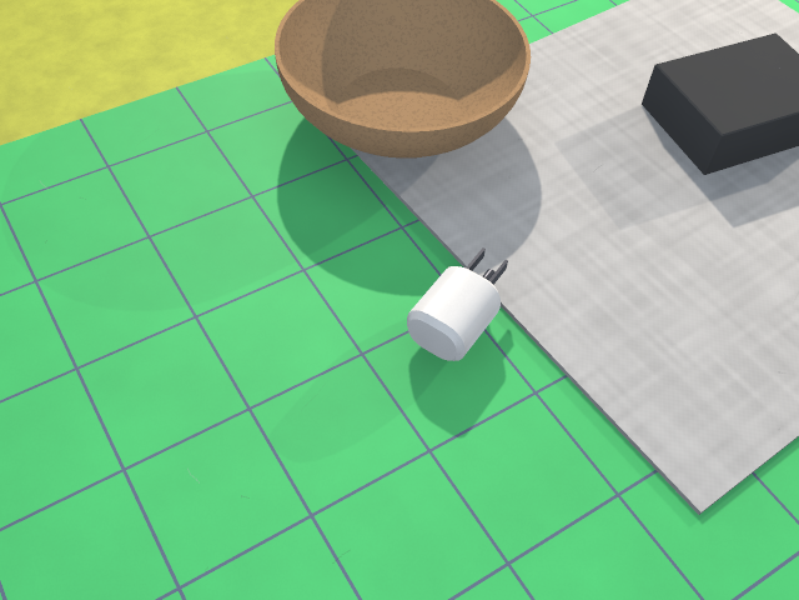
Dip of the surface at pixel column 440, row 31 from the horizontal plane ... 48 deg
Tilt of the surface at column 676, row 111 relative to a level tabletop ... 90 deg
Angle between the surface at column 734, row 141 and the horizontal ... 90 deg
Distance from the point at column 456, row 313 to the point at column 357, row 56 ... 210 mm
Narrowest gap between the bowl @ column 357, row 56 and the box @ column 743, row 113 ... 78 mm
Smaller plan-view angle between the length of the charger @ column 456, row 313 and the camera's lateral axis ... 56 deg
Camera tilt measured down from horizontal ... 53 deg
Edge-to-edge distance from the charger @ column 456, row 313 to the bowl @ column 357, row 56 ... 61 mm
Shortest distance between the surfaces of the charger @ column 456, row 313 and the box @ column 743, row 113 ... 146 mm
